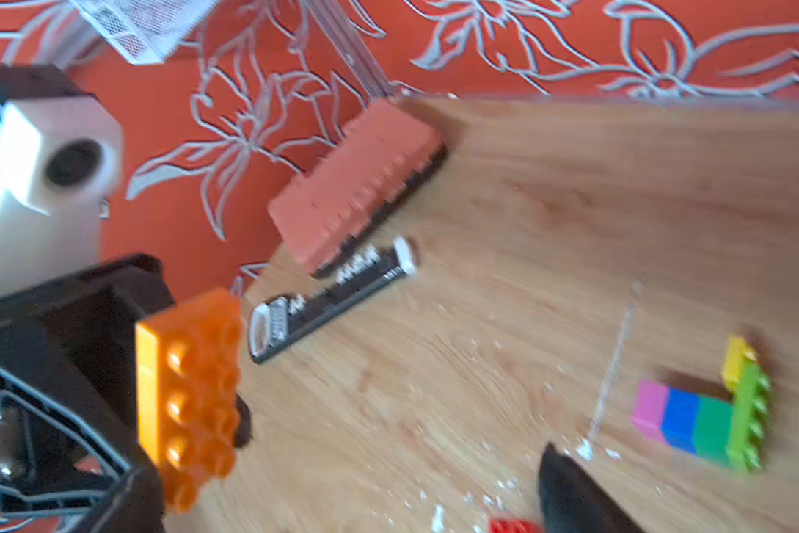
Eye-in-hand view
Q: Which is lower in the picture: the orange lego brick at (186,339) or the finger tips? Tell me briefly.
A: In the picture, the finger tips appear lower than the orange lego brick at (186,339).
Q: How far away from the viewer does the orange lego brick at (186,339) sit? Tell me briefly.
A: Approximately 13.4 cm.
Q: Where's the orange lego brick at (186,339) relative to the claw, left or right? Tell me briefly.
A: Left.
